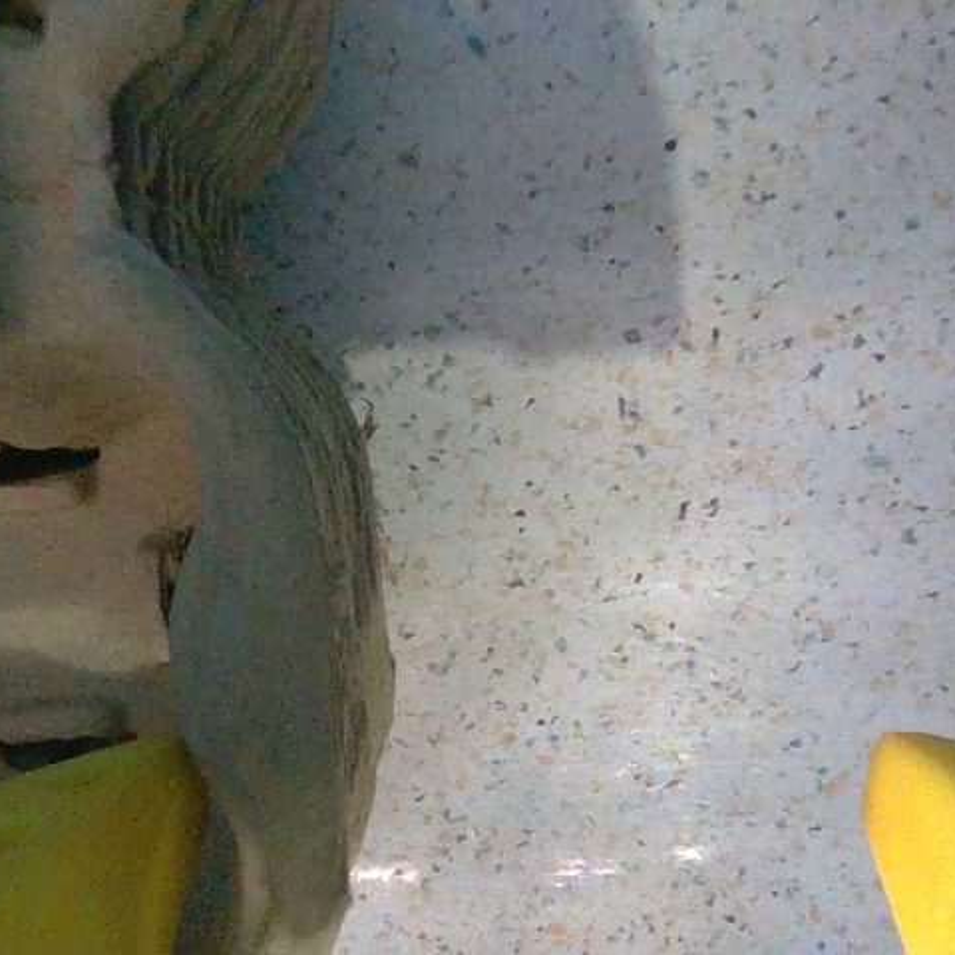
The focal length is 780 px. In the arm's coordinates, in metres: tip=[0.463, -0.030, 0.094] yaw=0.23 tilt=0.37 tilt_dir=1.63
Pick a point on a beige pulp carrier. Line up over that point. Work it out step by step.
Beige pulp carrier: at (132, 516)
Where the gripper would land: (509, 607)
Error right in the picture ≈ -0.061 m
Error up in the picture ≈ 0.028 m
Picture right, in the arm's axes = (cos(yaw), sin(yaw)) = (cos(0.23), sin(0.23)) = (0.974, 0.228)
Picture up, in the arm's axes = (-sin(yaw), cos(yaw)) = (-0.228, 0.974)
Move = error right × picture right + error up × picture up = -0.061 × (0.974, 0.228) + 0.028 × (-0.228, 0.974) = (-0.066, 0.013) m
Target = tip + move = (0.463, -0.030) + (-0.066, 0.013) = (0.397, -0.017) m
Length of the move = √((-0.066)² + 0.013²) = 0.067 m
Lined up already (within 0.02 m)? 0.067 ≥ 0.02, so no
